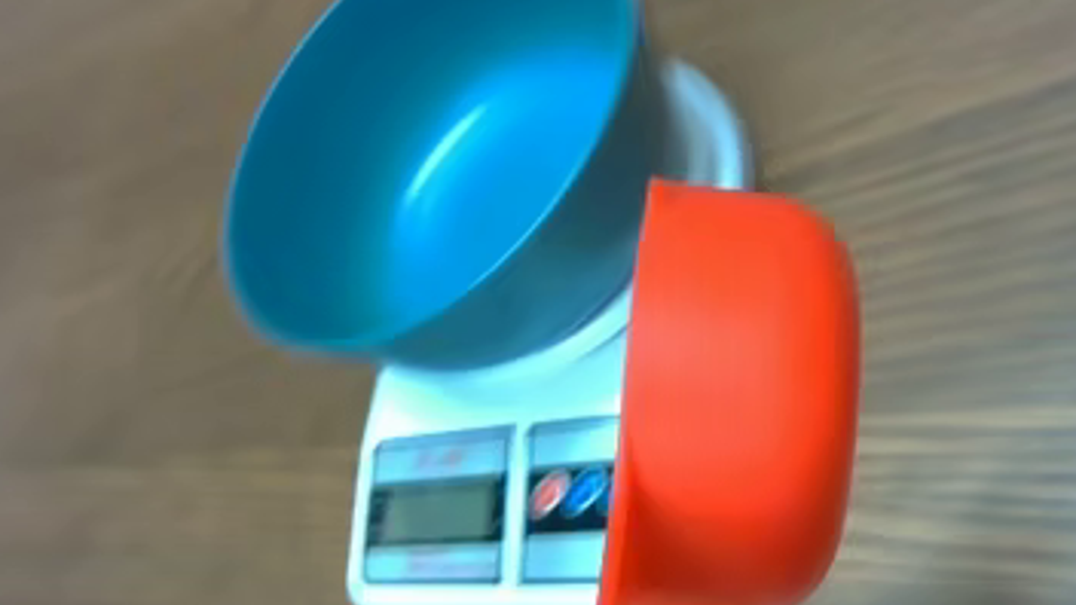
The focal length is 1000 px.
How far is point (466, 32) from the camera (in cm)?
37.6
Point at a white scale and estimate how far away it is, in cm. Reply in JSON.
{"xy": [493, 441], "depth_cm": 35.4}
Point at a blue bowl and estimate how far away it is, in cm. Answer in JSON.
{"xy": [450, 157], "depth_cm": 39.5}
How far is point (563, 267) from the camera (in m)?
0.284
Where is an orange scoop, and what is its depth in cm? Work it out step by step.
Location: (738, 420)
Endpoints: (619, 463), (847, 489)
Apparent size = sqrt((847 - 619)^2 + (489 - 463)^2) = 229 px
Actual size ≈ 2.7 cm
Distance from the camera = focal length * actual size / apparent size = 1000 * 2.7 / 229 = 11.8 cm
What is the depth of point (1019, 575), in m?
0.270
